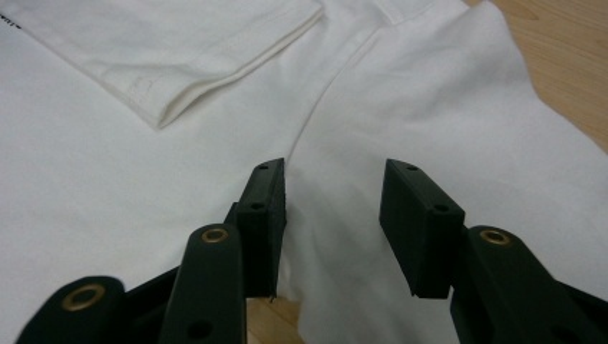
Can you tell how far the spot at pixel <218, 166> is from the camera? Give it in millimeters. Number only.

124

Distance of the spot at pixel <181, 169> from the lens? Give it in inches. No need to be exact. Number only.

5

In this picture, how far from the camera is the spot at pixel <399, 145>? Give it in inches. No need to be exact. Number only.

5

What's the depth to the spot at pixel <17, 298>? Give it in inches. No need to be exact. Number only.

4

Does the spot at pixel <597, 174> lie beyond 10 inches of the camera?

No

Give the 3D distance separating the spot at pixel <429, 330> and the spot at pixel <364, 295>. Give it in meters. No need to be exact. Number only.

0.02

